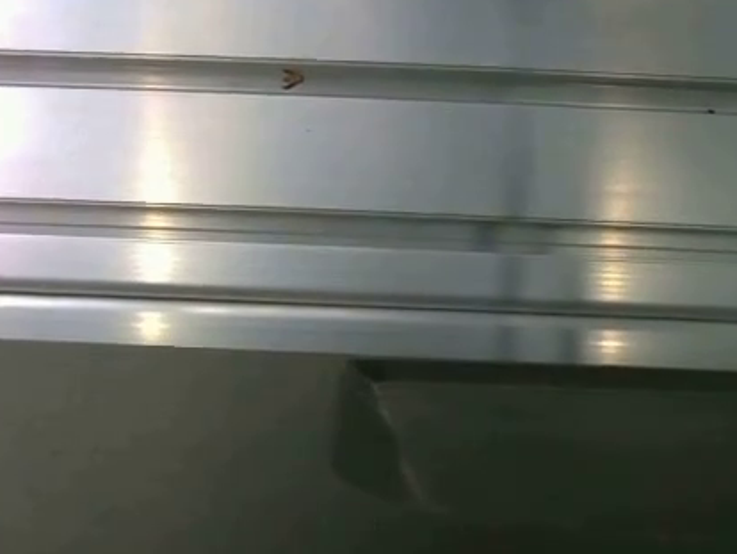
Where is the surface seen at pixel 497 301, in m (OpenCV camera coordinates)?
(0.038, 0.008, 0.210)

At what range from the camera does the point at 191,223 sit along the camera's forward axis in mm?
204

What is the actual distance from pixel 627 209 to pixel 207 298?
0.125 metres

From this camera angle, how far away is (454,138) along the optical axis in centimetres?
20.6

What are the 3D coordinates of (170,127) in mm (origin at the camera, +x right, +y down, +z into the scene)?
(-56, -42, 200)

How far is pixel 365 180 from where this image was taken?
0.669 ft

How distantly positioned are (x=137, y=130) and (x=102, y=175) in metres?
0.016

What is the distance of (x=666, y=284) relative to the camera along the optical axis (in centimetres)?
21.1

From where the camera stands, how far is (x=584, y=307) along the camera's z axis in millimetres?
212

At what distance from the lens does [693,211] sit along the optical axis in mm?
209

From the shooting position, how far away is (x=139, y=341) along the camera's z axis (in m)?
0.212

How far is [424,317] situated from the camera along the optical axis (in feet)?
0.692

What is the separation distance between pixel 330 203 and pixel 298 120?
25 millimetres

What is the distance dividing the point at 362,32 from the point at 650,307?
0.115 metres

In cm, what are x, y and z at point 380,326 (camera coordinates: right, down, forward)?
(0.3, 1.5, 21.1)

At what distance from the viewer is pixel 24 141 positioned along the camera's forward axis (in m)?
0.197

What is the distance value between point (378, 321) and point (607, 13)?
10.6 cm

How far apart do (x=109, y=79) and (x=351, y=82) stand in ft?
0.221
